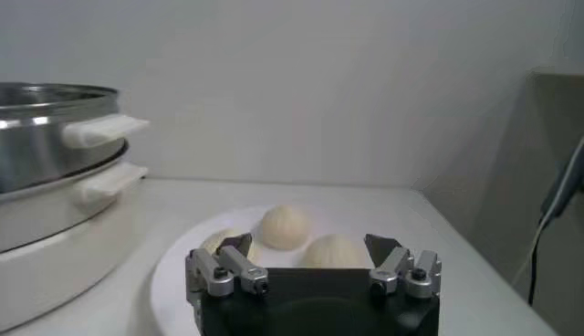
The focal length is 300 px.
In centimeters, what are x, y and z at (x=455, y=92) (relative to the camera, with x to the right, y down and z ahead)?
(30.7, -14.7, 56.9)

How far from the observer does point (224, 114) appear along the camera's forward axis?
0.599 m

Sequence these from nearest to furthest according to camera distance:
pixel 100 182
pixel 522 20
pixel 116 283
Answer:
pixel 100 182, pixel 116 283, pixel 522 20

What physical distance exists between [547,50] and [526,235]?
397mm

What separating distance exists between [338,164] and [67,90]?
46.7 centimetres

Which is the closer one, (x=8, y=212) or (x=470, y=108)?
(x=8, y=212)

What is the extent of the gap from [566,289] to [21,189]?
3.361 feet

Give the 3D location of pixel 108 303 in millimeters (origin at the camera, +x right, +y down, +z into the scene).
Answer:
(-215, 154, 340)

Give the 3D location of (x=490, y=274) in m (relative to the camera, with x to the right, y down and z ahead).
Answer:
(0.302, 0.163, 0.459)

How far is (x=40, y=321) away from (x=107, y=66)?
0.456 m

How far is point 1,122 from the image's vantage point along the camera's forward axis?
0.237 meters

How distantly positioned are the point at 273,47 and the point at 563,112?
57.3 centimetres

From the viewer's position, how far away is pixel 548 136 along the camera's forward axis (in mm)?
593

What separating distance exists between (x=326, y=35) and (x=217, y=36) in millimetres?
199

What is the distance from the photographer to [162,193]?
603 millimetres

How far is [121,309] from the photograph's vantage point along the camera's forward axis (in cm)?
33.6

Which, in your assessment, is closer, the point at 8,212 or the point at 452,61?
the point at 8,212

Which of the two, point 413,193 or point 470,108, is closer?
point 470,108

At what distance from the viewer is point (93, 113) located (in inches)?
12.46

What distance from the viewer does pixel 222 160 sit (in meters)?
0.635

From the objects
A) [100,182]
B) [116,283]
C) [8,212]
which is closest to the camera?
[8,212]

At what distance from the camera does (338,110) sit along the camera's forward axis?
58.9 cm

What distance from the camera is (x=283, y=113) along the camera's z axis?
1.951 ft
